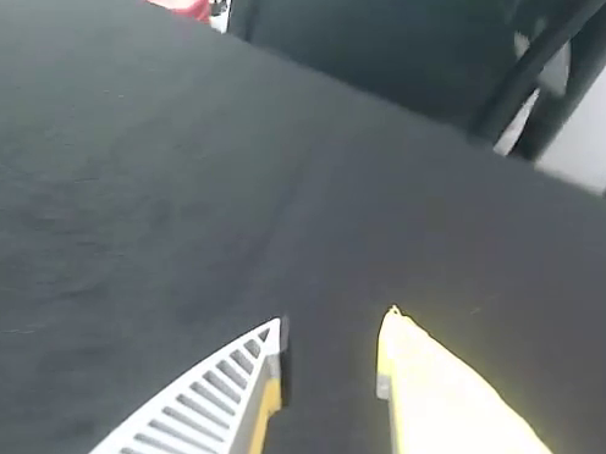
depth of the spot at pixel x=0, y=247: 252 mm
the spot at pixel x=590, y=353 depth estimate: 326 mm
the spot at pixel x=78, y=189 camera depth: 290 mm
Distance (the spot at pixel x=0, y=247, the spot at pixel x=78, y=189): 51 mm
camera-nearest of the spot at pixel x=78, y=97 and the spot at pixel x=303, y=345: the spot at pixel x=303, y=345
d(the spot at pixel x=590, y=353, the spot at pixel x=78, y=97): 342 mm
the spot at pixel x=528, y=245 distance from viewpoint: 381 mm
